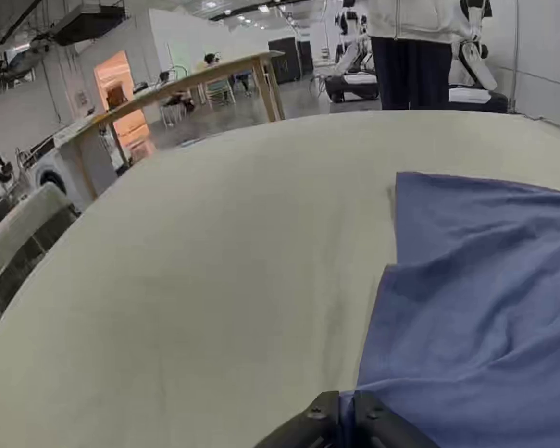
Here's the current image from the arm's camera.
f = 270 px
Input: quick check: point <102, 256> or point <533, 404> closer to cam?
Output: point <533, 404>
Input: Camera distance of point <494, 171> in inches? Number only.
Output: 14.3
Input: Looking from the camera, how much further away is point <156, 172> than point <503, 221> in inches? Number only.
Output: 21.7
Input: Point <308, 123> and point <299, 269>: which one is nearer to the camera?
Output: point <299, 269>
Input: What is the distance between point <299, 269> and point <533, 404>, measured point to point in inches? Number only.
Output: 9.2
